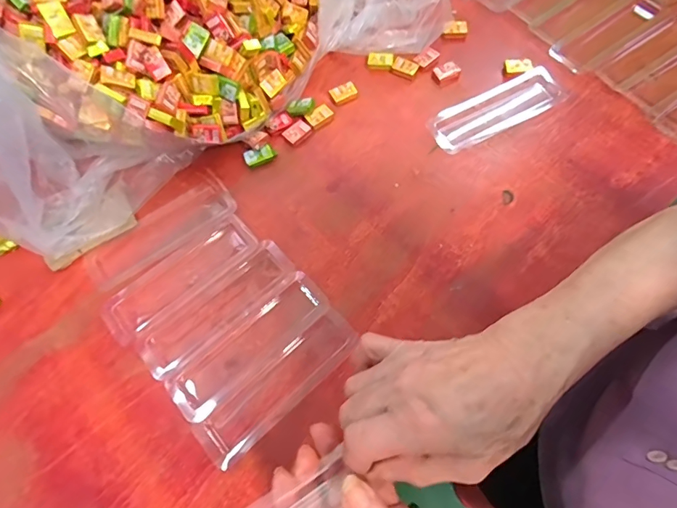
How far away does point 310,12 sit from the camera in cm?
44.5

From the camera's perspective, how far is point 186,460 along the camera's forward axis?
1.072ft

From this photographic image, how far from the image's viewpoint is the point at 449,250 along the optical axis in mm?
369

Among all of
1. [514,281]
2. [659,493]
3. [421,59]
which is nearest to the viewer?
[659,493]

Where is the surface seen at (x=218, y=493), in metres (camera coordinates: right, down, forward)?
(-0.087, 0.175, 0.317)

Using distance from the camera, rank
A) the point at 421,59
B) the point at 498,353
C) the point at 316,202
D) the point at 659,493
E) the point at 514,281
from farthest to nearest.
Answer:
1. the point at 421,59
2. the point at 316,202
3. the point at 514,281
4. the point at 659,493
5. the point at 498,353

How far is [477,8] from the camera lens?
46.3 cm

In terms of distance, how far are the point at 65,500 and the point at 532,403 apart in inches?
13.38

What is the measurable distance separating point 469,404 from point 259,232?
23.9cm

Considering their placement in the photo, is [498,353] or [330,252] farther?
[330,252]

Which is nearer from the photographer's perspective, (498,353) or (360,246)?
(498,353)

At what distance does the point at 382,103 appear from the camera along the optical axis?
0.438 meters

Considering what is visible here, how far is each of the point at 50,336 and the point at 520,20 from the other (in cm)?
54.5

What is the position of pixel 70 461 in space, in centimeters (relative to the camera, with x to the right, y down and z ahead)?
(-20.5, 16.0, 34.0)

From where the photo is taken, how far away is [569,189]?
0.379 m

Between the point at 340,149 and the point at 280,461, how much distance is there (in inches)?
10.96

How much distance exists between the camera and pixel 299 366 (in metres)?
0.348

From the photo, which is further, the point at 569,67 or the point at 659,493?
the point at 569,67

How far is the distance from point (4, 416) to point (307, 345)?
0.248 m

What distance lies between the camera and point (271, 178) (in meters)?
0.414

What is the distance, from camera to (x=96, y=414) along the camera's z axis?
0.352m

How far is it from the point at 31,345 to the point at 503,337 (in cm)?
38.2

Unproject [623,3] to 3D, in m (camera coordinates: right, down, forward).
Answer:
(0.309, -0.270, 0.449)
